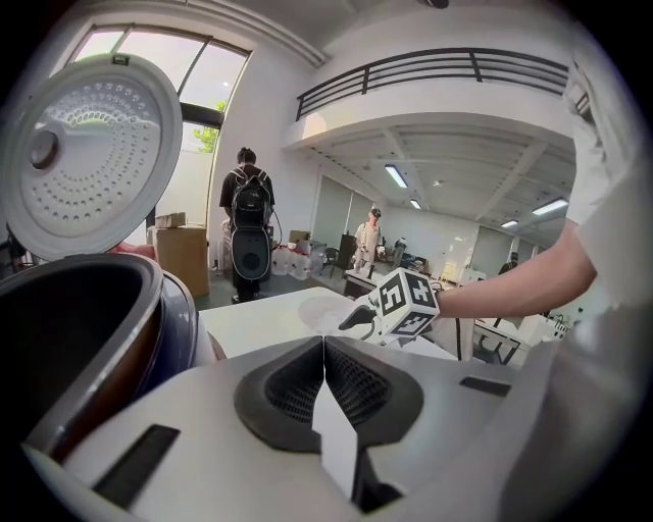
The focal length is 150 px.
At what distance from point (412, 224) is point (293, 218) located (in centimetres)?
388.1

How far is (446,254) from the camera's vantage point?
413.0cm

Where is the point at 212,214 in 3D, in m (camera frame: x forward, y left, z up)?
(2.178, 1.794, 0.773)

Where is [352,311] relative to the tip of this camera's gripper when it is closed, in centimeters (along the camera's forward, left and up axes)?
(19.9, -5.6, -5.1)

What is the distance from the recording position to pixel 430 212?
4.305 m

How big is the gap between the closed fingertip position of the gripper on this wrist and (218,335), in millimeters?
338

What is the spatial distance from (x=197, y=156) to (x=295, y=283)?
2771 mm

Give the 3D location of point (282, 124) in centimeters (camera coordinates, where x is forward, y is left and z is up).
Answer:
(239.7, 77.9, 269.4)

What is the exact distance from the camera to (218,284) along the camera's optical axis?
1928 millimetres

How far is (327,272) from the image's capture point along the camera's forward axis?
4.012m

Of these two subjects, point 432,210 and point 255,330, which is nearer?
point 255,330

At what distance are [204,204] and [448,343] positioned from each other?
134.71 inches

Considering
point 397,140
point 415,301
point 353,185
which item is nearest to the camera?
point 415,301

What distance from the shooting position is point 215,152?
6.340 feet

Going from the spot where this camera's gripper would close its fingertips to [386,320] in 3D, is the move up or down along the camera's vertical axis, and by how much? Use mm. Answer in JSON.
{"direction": "down", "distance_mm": 33}

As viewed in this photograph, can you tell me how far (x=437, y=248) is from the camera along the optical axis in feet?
14.013

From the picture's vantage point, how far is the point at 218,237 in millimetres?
2353

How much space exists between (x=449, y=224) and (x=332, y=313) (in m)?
5.504

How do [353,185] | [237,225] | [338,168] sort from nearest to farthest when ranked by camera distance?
[237,225] < [338,168] < [353,185]

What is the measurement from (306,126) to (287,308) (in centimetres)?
287.6

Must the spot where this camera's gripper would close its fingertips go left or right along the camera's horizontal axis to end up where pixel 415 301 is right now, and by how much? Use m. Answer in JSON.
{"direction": "right", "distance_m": 0.113}

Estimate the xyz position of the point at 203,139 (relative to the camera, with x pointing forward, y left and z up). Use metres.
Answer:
(1.802, 1.998, 2.075)

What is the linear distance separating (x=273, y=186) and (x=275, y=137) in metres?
0.984

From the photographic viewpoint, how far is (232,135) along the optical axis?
1.918 m

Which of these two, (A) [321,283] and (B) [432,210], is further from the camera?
(B) [432,210]

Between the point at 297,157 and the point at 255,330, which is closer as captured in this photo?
the point at 255,330

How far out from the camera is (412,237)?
15.271ft
